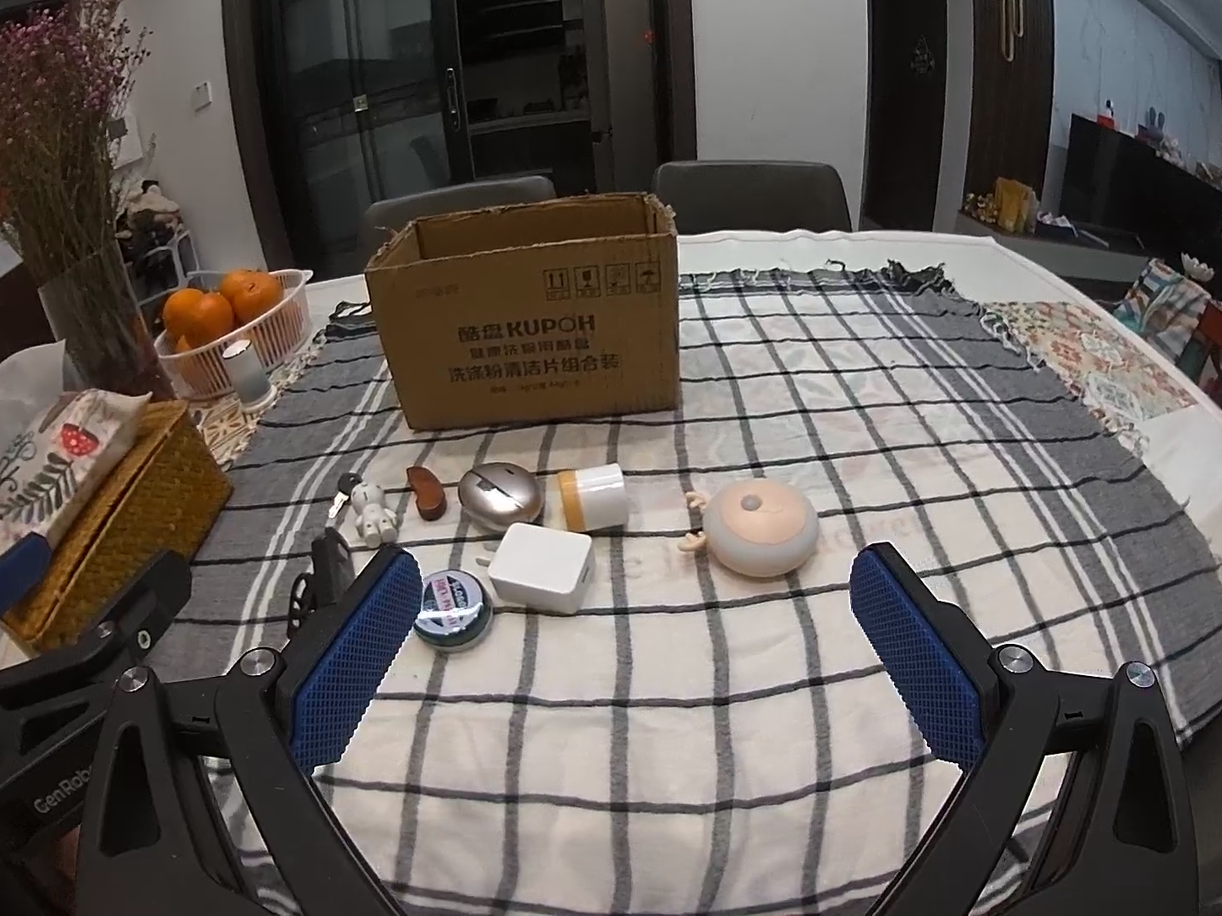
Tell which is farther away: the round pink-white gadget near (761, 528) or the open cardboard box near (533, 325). the open cardboard box
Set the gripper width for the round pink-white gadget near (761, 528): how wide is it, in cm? 7.1 cm
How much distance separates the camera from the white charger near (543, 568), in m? 0.281 m
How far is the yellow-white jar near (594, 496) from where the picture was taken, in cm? 31.0 cm
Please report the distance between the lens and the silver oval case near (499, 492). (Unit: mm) 323 mm
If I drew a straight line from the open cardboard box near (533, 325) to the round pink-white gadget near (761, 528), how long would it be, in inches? 8.3 in
